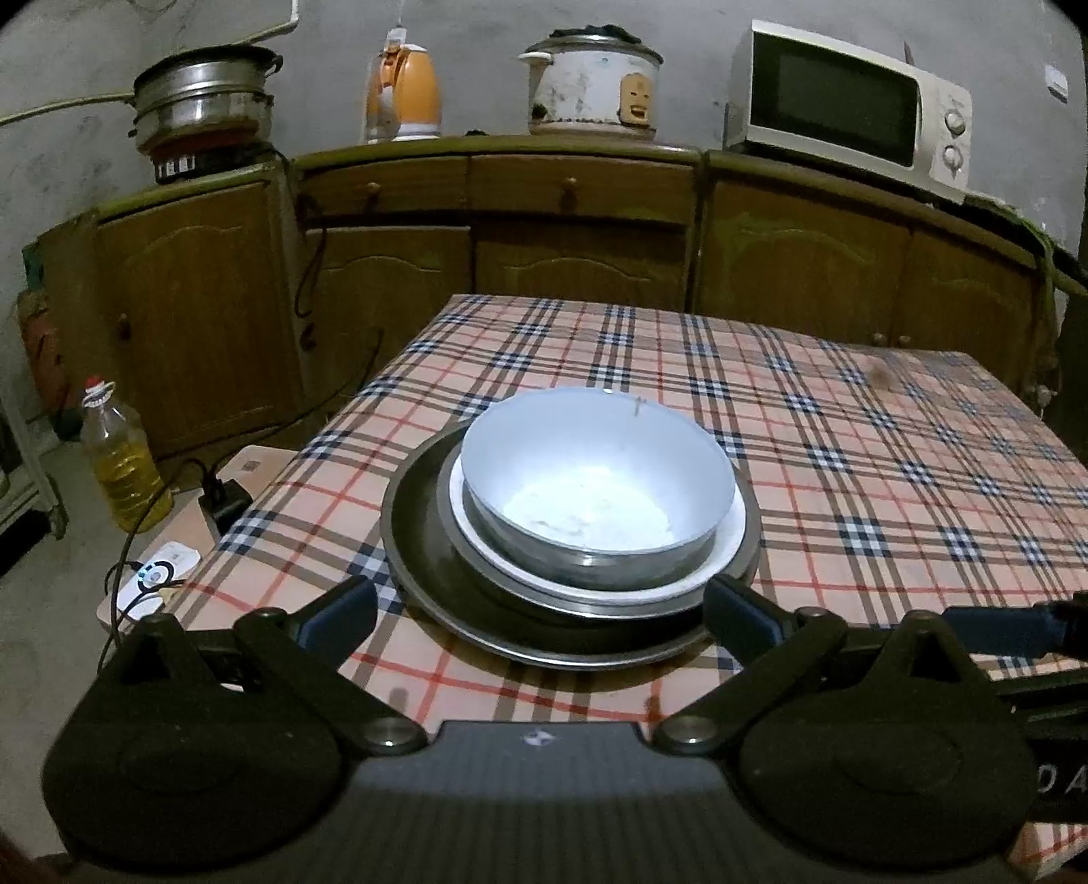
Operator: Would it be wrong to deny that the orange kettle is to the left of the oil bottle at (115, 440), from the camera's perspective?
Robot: No.
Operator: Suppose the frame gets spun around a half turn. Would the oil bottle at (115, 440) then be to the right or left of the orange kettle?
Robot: Right.
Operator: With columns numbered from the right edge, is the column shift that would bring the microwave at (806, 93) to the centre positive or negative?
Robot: Positive.
